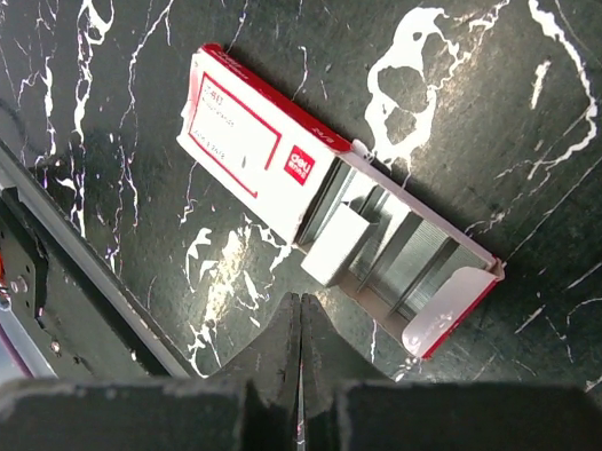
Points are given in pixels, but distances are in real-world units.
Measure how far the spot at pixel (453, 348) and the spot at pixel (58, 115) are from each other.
about 0.246 m
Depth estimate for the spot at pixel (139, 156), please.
about 0.221 m
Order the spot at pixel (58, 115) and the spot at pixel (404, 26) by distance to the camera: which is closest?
the spot at pixel (404, 26)
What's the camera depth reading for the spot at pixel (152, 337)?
about 0.268 m
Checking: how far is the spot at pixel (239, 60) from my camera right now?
about 0.166 m
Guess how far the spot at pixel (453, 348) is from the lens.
about 0.140 m
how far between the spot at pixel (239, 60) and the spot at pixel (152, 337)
about 0.177 m
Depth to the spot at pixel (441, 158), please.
about 0.128 m
